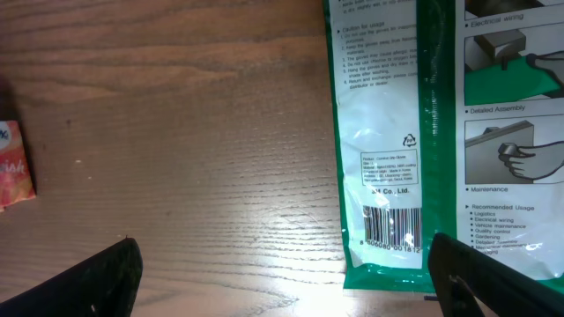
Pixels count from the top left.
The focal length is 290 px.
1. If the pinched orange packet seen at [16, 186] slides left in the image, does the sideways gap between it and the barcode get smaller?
no
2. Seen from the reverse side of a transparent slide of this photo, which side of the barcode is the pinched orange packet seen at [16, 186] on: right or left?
right
